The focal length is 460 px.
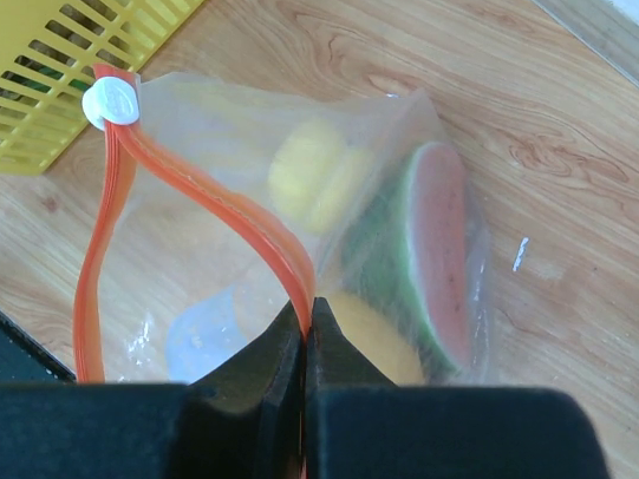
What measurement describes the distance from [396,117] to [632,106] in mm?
166

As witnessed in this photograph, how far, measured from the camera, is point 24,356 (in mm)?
430

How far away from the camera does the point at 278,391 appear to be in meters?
0.075

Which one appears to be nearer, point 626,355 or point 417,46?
point 626,355

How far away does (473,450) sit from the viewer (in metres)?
0.030

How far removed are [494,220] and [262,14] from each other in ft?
0.851

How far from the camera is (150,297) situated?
403mm

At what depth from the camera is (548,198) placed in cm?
32.9

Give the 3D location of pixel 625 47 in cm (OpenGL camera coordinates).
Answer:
(20.3, 12.7, -30.0)

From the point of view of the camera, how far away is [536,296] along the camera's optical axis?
325 mm

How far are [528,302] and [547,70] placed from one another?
0.564 feet

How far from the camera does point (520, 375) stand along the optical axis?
32.4 centimetres

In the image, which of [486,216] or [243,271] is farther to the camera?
[243,271]

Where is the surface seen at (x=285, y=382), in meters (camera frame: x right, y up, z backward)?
(-0.006, -0.025, -0.081)

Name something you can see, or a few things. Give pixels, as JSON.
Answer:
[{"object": "red-green watermelon wedge", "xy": [421, 263]}, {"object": "clear zip-top bag", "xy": [208, 145]}]

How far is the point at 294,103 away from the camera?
38.2cm

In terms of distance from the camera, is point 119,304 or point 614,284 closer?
point 614,284

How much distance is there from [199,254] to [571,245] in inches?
11.49
